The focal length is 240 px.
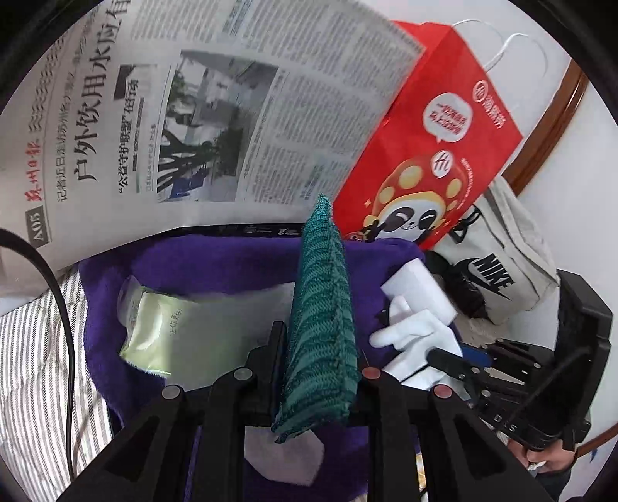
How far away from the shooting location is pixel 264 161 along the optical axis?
156 millimetres

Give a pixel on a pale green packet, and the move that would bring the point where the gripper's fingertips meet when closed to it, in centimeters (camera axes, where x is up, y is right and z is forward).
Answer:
(162, 328), offset (-0.2, -8.6, -0.8)

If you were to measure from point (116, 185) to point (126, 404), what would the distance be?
12.8 centimetres

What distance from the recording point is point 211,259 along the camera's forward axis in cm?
17.7

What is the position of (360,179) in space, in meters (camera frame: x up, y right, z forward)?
(0.081, 0.051, 0.202)

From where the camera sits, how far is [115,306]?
115mm

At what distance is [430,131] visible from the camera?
171 mm

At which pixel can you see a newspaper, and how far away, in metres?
(216, 116), 0.117 metres

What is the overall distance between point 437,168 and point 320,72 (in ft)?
0.541

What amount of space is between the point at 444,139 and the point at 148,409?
287 mm

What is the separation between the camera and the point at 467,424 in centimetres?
4.7

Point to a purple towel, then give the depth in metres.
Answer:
(216, 267), 0.181 metres

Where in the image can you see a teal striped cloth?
(323,294)

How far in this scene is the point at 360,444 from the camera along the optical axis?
14.8 centimetres

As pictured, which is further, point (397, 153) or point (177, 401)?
point (397, 153)

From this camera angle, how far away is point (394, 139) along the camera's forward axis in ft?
0.569

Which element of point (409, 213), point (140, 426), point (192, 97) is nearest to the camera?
point (140, 426)

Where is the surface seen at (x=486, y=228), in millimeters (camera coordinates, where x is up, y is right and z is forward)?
(64, 291, 296)

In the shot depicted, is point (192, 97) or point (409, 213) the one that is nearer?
point (192, 97)

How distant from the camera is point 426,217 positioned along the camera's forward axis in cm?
27.1
